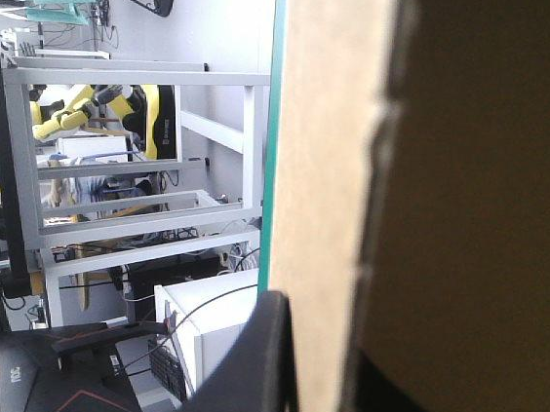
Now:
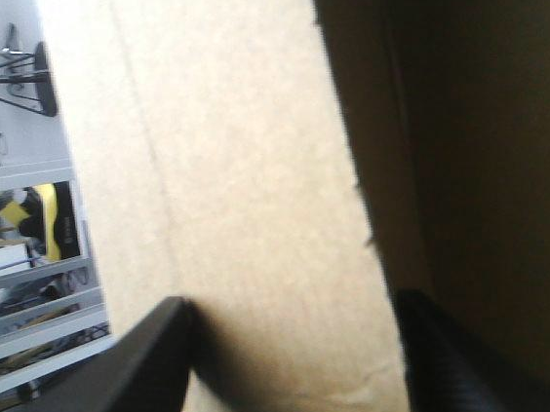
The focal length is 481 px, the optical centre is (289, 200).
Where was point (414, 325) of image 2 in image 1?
on the gripper
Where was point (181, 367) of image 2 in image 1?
on the gripper
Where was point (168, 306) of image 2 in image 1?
on the gripper
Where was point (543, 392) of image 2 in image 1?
on the gripper
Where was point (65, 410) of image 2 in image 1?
on the gripper
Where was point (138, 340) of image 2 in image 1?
on the gripper
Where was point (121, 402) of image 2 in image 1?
on the gripper
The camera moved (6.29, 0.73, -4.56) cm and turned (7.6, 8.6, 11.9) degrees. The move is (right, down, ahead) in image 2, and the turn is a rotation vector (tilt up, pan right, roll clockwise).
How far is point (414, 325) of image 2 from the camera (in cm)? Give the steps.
In image 1: it moves with the camera, so can't triangulate
Estimated depth ≈ 10.6 cm
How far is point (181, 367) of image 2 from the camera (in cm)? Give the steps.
In image 1: it moves with the camera, so can't triangulate
Estimated depth ≈ 11.1 cm
